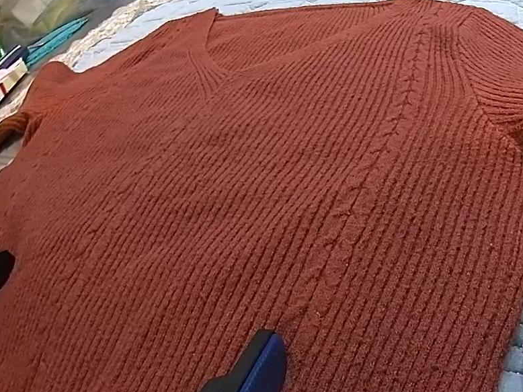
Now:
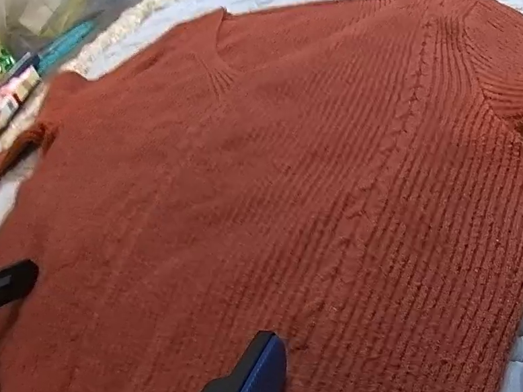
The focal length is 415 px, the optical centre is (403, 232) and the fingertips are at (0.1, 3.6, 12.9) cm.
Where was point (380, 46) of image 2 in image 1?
[373, 51]
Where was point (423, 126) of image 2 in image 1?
[414, 128]
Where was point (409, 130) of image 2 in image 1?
[400, 132]
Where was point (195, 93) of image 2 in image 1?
[183, 90]
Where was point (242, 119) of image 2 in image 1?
[229, 115]
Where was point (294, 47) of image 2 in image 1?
[285, 49]
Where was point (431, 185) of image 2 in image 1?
[422, 187]
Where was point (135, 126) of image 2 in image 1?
[120, 120]
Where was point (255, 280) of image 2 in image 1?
[234, 277]
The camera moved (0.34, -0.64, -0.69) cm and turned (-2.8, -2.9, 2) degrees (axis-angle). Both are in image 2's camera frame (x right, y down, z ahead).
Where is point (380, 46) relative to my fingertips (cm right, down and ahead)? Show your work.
Same point in image 1: (373, 51)
Lens distortion: large, but it mostly cancels out here
Without the rotation = (373, 51) rotated by (2.8, 2.9, -2) degrees = (387, 28)
Shift in y = 28 - 46 = -18 px
Pixels from centre = 28 - 232 = -204 px
Depth = (focal length × move down - pixels from centre × move ahead) / shift = (415 × (-0.64) - (-204) × (-0.69)) / (-18) = (-265.6 - 140.76) / (-18) = -406.36 / (-18) = 22.6 cm
Right of the camera ≈ -1.3 cm
Down from the camera ≈ -10.9 cm
Offset = (right, down, depth) - fingertips = (-1.3, -10.9, 22.6) - (0.1, 3.6, 12.9) = (-1.4, -14.5, 9.7) cm
If I closed now, would that point be between the fingertips? no
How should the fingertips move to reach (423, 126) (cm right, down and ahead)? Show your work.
Same point in image 1: (414, 128)
Lens distortion: small
Without the rotation = (414, 128) rotated by (2.8, 2.9, -2) degrees = (431, 105)
Shift in y = 105 - 126 = -21 px
Pixels from centre = 105 - 232 = -127 px
Depth = (focal length × move down - pixels from centre × move ahead) / shift = (415 × (-0.64) - (-127) × (-0.69)) / (-21) = (-265.6 - 87.63) / (-21) = -353.23 / (-21) = 16.8 cm
Right of the camera = (x - centre x) × depth / focal length = (423 - 403) × 16.8 / 415 = 0.8 cm
Down from the camera = (y - centre y) × depth / focal length = (126 - 232) × 16.8 / 415 = -4.3 cm
Offset = (right, down, depth) - fingertips = (0.8, -4.3, 16.8) - (0.1, 3.6, 12.9) = (0.7, -7.9, 3.9) cm
If I closed now, would that point be between the fingertips? no
